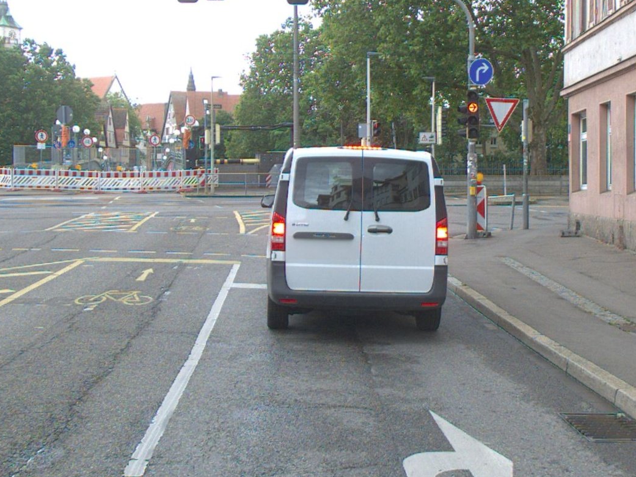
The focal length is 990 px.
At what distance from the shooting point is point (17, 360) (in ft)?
29.0

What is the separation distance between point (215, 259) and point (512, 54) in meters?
41.8

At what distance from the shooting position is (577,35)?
2363 cm

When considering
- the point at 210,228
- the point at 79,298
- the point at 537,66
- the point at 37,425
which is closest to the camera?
the point at 37,425

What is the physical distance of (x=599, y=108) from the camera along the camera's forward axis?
21386 millimetres

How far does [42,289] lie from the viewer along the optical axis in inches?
541

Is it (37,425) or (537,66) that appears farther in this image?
(537,66)

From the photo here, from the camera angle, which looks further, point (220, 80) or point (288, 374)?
point (220, 80)

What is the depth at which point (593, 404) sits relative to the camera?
23.6 feet

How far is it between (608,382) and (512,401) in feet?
2.79

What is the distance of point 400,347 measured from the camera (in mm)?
9588

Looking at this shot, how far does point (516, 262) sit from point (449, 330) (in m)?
7.32

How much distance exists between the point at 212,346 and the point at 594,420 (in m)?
4.07

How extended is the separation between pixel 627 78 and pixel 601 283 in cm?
621

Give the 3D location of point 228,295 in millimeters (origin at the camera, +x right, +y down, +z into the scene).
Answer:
(-1194, 725, 13375)

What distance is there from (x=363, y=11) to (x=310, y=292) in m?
42.1

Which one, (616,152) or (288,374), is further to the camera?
(616,152)

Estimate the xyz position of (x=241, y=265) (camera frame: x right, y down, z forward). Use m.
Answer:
(-1.31, 0.44, 17.00)

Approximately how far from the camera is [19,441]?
611 centimetres

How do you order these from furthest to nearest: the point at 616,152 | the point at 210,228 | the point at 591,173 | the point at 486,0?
the point at 486,0 > the point at 210,228 > the point at 591,173 > the point at 616,152

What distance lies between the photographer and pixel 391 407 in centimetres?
708

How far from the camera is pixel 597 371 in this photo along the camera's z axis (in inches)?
309

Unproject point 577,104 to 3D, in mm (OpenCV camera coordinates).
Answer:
(6294, -3119, 23635)
